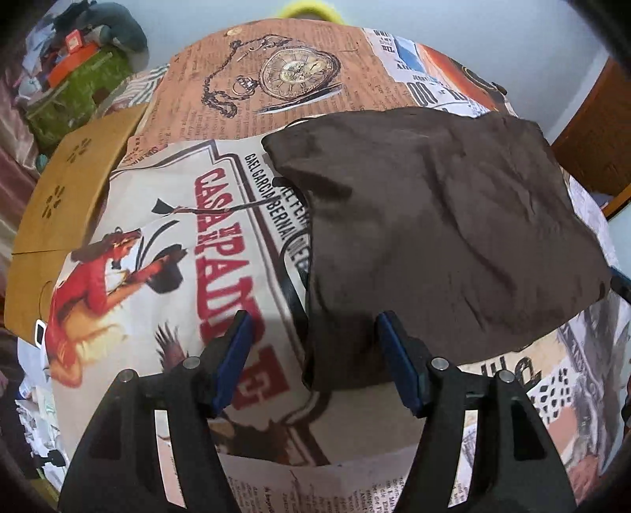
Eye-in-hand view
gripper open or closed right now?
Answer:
It's open.
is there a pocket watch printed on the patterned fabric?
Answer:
Yes, near the top.
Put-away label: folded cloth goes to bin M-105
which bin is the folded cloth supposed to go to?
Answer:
The folded cloth goes to bin M-105.
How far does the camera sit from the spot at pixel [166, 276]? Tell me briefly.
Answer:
15.6 cm from the camera.
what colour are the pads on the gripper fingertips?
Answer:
The fingertip pads are blue.
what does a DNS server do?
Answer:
Translates domain names into IP addresses.
